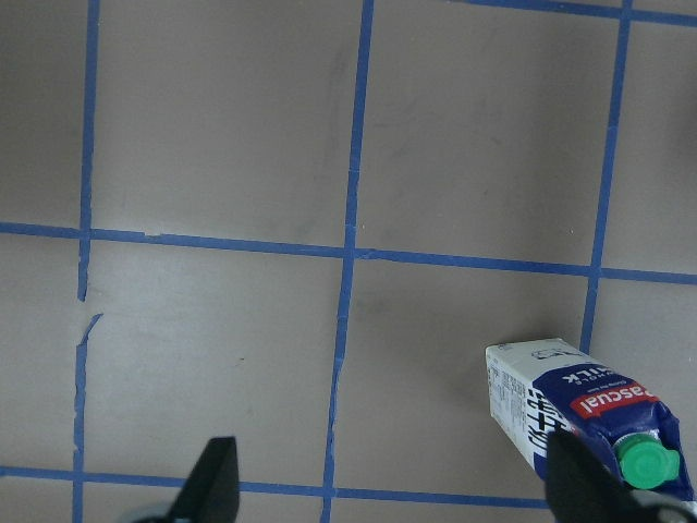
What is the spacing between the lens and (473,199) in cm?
47.6

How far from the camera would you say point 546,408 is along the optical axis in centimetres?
36.4

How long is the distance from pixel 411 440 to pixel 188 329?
243 millimetres

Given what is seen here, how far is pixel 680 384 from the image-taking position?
50.3 cm

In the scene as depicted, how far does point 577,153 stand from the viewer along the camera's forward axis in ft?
1.556

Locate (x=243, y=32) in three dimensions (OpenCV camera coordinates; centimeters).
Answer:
(-10.0, -20.3, 45.2)

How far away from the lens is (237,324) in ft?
1.579

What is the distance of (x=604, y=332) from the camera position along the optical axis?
1.623 feet

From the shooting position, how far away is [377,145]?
0.467m

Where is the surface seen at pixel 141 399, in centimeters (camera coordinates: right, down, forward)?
(-20.7, 13.7, 48.6)

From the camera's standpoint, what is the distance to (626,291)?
1.610ft

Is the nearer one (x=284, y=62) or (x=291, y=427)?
(x=284, y=62)

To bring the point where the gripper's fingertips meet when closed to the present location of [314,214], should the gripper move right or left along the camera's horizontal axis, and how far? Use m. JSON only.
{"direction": "left", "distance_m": 0.049}

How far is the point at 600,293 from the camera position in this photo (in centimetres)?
49.0

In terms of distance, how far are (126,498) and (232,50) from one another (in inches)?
17.41

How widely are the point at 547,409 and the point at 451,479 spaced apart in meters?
0.187

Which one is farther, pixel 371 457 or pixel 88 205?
pixel 371 457

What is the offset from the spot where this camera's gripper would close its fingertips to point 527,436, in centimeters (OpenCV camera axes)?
(12.7, 8.2, 24.1)

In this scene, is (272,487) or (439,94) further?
(272,487)

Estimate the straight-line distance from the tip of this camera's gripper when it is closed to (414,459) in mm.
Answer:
373

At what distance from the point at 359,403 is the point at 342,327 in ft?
0.257

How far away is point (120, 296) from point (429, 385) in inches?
12.13

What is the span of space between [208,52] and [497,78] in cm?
26.4

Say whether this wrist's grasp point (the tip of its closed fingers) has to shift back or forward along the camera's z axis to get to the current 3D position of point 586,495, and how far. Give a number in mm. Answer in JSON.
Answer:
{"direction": "back", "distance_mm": 40}

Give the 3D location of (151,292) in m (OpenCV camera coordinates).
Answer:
(-0.192, 0.033, 0.475)
